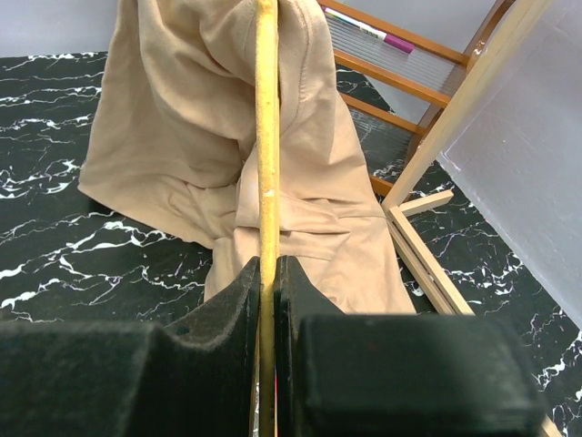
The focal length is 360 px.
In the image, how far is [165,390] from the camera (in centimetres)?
4.3

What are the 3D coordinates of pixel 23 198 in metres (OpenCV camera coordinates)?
(-0.318, -0.028, 0.418)

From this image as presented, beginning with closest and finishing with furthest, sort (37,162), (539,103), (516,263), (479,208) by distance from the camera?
(37,162)
(539,103)
(516,263)
(479,208)

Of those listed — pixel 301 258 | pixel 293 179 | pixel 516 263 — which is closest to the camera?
pixel 301 258

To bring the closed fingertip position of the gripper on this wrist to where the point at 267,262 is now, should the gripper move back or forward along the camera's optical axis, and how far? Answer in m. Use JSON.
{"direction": "back", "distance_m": 0.030}

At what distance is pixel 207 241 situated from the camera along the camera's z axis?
0.426 m

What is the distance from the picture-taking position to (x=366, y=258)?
0.441 meters

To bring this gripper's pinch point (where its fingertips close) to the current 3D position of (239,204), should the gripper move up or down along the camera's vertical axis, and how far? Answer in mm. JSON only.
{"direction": "up", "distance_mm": 34}

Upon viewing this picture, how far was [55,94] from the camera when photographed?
1.714 ft

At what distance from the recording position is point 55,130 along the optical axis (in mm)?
484

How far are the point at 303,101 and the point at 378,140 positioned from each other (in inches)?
13.79

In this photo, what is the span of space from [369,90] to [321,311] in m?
0.688

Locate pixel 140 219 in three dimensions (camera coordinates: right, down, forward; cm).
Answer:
(-18.4, -0.3, 43.3)

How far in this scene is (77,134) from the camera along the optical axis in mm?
488

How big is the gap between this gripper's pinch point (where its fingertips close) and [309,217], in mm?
230

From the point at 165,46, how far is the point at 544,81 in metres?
0.488

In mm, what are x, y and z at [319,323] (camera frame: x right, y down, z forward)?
(3, 11, 38)

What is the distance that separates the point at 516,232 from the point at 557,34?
0.888ft

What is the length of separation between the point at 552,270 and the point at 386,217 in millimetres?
259

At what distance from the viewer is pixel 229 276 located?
0.371m

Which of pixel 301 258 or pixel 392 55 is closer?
pixel 301 258

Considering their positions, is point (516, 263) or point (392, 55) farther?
point (516, 263)

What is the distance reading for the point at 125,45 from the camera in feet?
0.950

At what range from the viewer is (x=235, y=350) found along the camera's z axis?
0.076 metres

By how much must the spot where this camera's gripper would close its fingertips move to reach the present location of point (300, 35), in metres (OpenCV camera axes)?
(0.014, -0.144, 0.094)

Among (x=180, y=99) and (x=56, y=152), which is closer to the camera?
(x=180, y=99)

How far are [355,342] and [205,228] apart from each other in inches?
15.93
